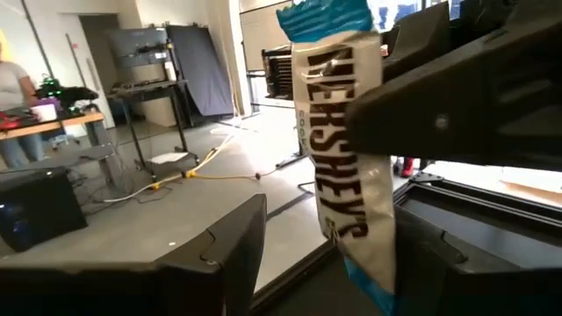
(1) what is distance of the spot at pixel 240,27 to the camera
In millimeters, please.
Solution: 4234 mm
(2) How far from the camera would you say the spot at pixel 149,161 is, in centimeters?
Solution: 313 cm
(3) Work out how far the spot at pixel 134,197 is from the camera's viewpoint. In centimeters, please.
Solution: 271 cm
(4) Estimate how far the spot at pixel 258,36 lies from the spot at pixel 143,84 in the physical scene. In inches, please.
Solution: 70 in
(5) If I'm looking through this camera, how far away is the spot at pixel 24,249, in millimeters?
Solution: 2062 mm
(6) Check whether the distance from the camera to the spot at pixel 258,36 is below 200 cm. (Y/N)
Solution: N
